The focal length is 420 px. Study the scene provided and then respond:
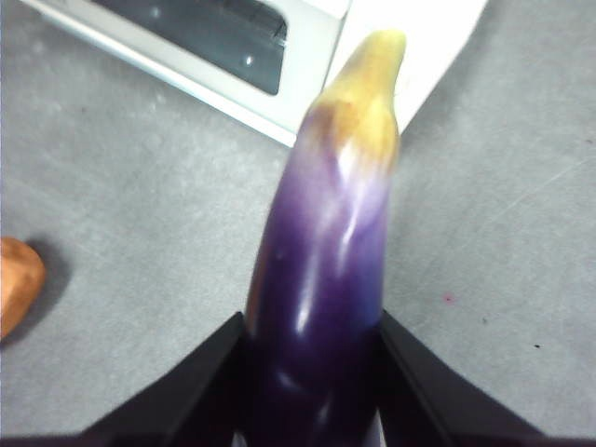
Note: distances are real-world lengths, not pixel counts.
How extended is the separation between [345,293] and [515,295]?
363mm

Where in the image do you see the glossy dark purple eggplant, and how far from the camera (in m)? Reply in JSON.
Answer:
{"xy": [325, 270], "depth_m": 0.087}

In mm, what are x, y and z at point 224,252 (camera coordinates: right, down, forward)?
(-70, 27, 364)

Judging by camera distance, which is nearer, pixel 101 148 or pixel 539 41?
pixel 101 148

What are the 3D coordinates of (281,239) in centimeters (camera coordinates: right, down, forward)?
(-0.5, 0.4, 9.0)

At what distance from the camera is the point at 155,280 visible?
13.68 inches

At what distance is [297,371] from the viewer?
0.085m

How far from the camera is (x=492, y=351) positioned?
373 mm

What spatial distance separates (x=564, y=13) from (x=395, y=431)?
0.627 m

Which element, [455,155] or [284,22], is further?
[455,155]

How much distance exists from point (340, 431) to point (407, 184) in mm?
352

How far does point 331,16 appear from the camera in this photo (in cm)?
24.2

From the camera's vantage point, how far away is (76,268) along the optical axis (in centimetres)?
34.1

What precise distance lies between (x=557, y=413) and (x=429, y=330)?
13.0cm

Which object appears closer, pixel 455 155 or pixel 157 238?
pixel 157 238

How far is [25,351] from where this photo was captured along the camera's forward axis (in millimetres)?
316

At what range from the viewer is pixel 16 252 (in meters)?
0.302

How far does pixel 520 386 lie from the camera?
1.201 feet

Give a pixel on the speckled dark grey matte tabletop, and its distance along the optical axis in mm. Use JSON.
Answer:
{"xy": [121, 214], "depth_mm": 361}
